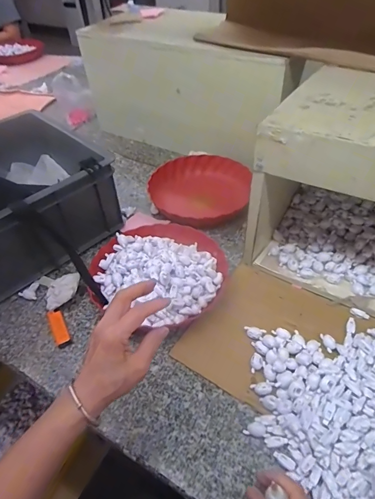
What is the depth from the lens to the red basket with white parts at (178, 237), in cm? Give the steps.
Opposite edges: (88, 269), (228, 269)
Physical size across the view ≈ 25.8 cm
Apparent size = 228 - 88 = 140 px
Focal length ≈ 360 px
Depth = focal length * physical size / apparent size = 360 * 25.8 / 140 = 66.3 cm
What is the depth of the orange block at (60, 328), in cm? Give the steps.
Opposite edges: (52, 311), (65, 346)
Physical size across the view ≈ 6.3 cm
Apparent size = sqrt((65 - 52)^2 + (346 - 311)^2) = 37 px
Depth = focal length * physical size / apparent size = 360 * 6.3 / 37 = 61.3 cm
